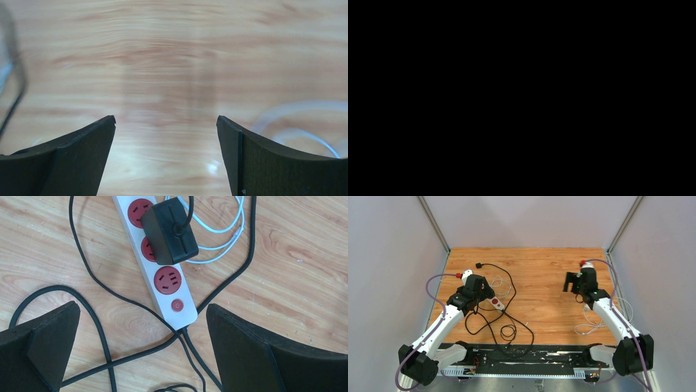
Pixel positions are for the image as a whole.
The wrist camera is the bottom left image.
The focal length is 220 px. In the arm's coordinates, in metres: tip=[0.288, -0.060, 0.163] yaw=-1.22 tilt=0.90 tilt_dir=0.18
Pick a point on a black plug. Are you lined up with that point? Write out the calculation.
Black plug: at (170, 231)
Going straight down, the gripper lands at: (121, 292)
Offset right in the picture ~ 0.037 m
Offset up in the picture ~ 0.065 m
Picture right, in the arm's axes = (cos(yaw), sin(yaw)) = (cos(-1.22), sin(-1.22)) = (0.344, -0.939)
Picture up, in the arm's axes = (-sin(yaw), cos(yaw)) = (0.939, 0.344)
Move = offset right * picture right + offset up * picture up = 0.037 * (0.344, -0.939) + 0.065 * (0.939, 0.344) = (0.074, -0.012) m
Goal = tip + move = (0.288, -0.060) + (0.074, -0.012) = (0.362, -0.072) m
Distance to move = sqrt(0.074**2 + (-0.012)**2) = 0.075 m
Lined up (within 0.02 m)? 0.075 >= 0.02, so no
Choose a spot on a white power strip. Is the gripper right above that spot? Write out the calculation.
White power strip: at (164, 301)
Going straight down, the gripper lands at: (121, 292)
Offset right in the picture ~ 0.053 m
Offset up in the picture ~ -0.010 m
Picture right, in the arm's axes = (cos(yaw), sin(yaw)) = (cos(-1.22), sin(-1.22)) = (0.344, -0.939)
Picture up, in the arm's axes = (-sin(yaw), cos(yaw)) = (0.939, 0.344)
Move = offset right * picture right + offset up * picture up = 0.053 * (0.344, -0.939) + (-0.010) * (0.939, 0.344) = (0.009, -0.053) m
Goal = tip + move = (0.288, -0.060) + (0.009, -0.053) = (0.297, -0.113) m
Distance to move = sqrt(0.009**2 + (-0.053)**2) = 0.054 m
Lined up (within 0.02 m)? 0.054 >= 0.02, so no
